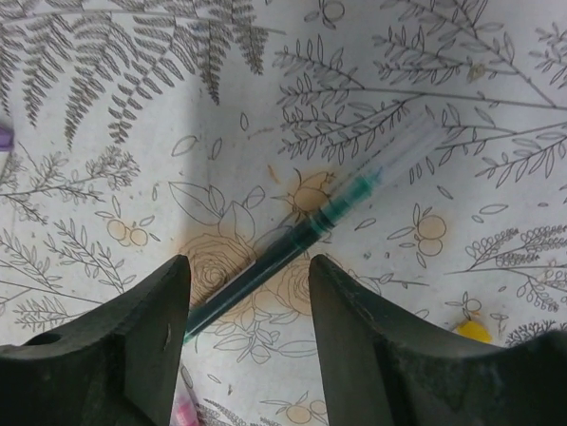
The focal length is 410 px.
Question: More than 10 centimetres between the camera and the spot at (132, 401)?
a: Yes b: No
Answer: b: No

Question: Tell me if the spot at (158, 78) is beyond 8 centimetres from the camera.
a: Yes b: No
Answer: a: Yes

Question: Please compare the spot at (169, 296) and the spot at (394, 266) and say which is nearer to the camera.
a: the spot at (169, 296) b: the spot at (394, 266)
Answer: a: the spot at (169, 296)

Question: What's the camera-distance offset of the spot at (526, 329) beyond the spot at (431, 48)?
a: 2.7 centimetres b: 5.7 centimetres
Answer: a: 2.7 centimetres

Question: Compute the depth of the spot at (110, 313) in camera coordinates.
a: 8.9 centimetres b: 4.2 centimetres c: 1.0 centimetres d: 2.0 centimetres
Answer: a: 8.9 centimetres

Question: Let me check the distance from the spot at (394, 266) to the spot at (132, 401).
a: 5.7 centimetres b: 23.9 centimetres c: 49.1 centimetres d: 11.6 centimetres
Answer: d: 11.6 centimetres

Question: Find the real distance, not the image one, between the spot at (110, 313) and the spot at (169, 296). Use centimeters.
Answer: 2.3 centimetres.

